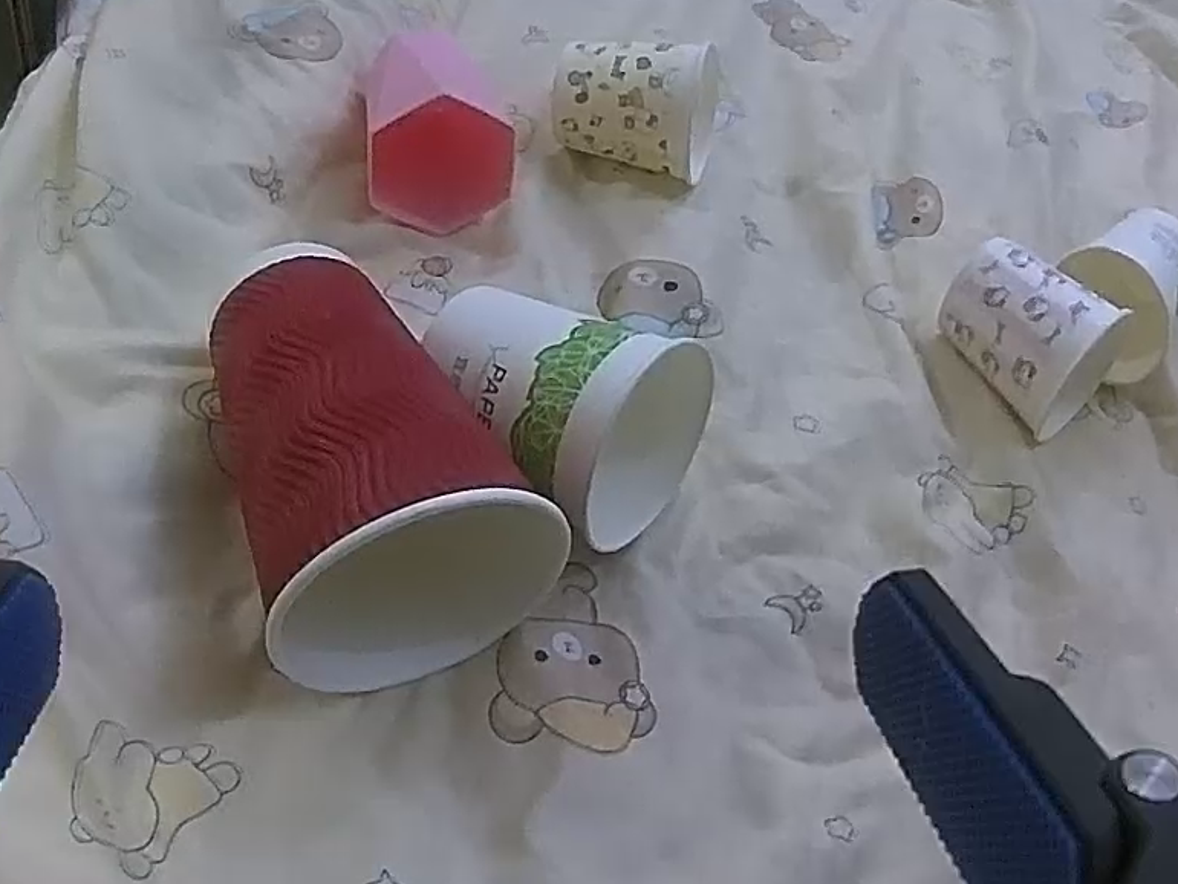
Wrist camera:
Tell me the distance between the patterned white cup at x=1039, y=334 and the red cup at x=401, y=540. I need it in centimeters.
Estimated: 27.4 centimeters.

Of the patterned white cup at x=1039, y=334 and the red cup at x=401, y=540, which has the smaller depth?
The red cup is closest.

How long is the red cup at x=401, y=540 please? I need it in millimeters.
Somewhere around 124 millimeters.

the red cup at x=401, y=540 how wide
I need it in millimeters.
About 71 millimeters.

